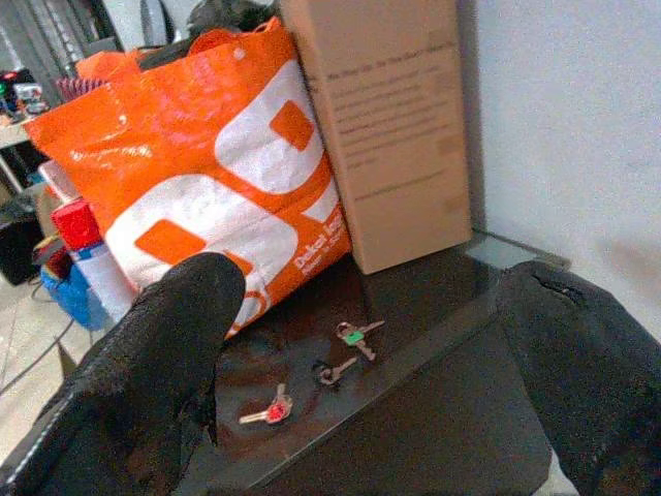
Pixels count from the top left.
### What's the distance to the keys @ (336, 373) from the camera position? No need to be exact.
I'd estimate 47 cm.

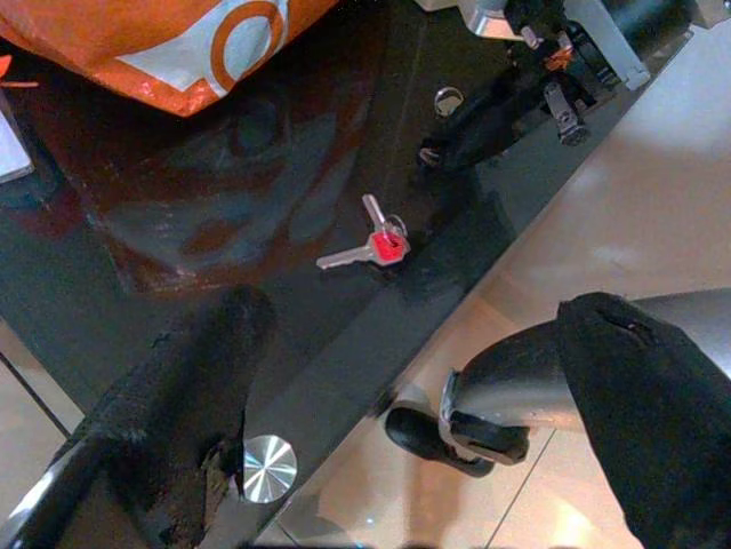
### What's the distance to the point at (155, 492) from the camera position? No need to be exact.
I'd estimate 6 cm.

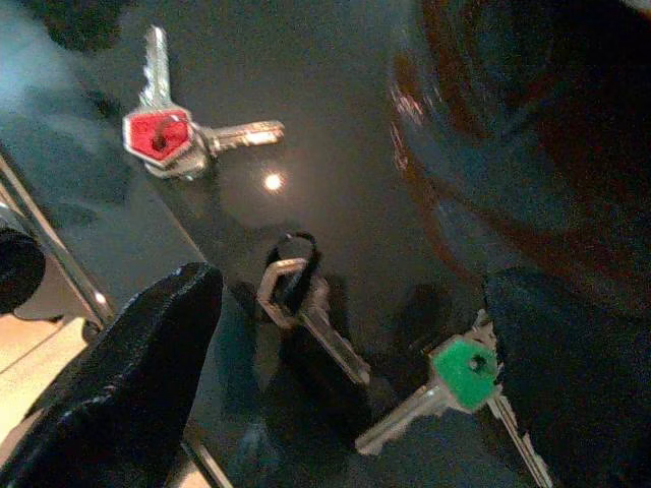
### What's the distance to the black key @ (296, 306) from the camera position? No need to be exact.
I'd estimate 12 cm.

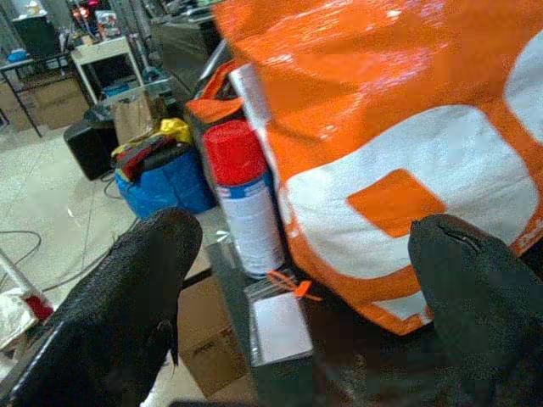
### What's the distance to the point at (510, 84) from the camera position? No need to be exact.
I'd estimate 24 cm.

